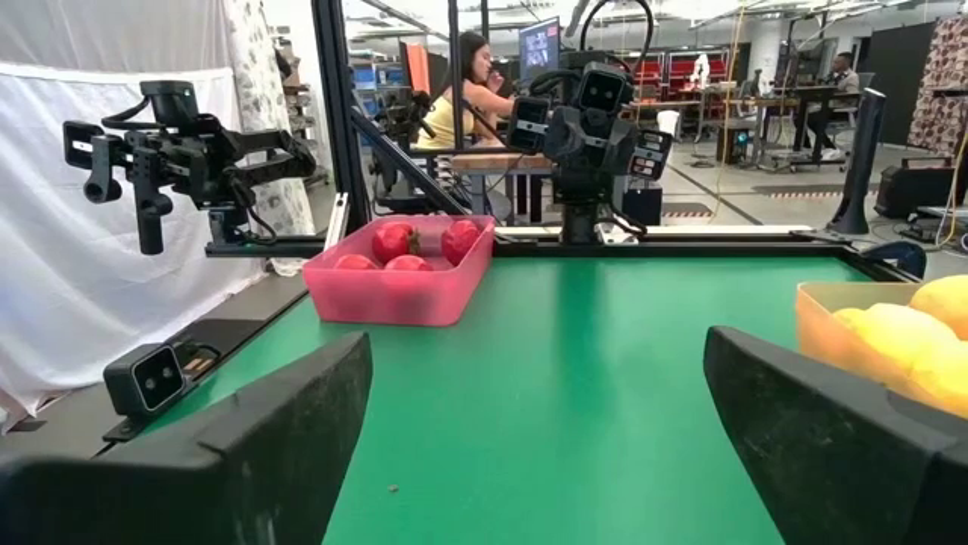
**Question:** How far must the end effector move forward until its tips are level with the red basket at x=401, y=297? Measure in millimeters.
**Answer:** 406 millimeters

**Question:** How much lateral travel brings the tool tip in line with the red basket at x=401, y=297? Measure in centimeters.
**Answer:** left 10 centimeters

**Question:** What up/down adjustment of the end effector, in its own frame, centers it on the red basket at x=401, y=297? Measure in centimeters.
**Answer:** down 16 centimeters

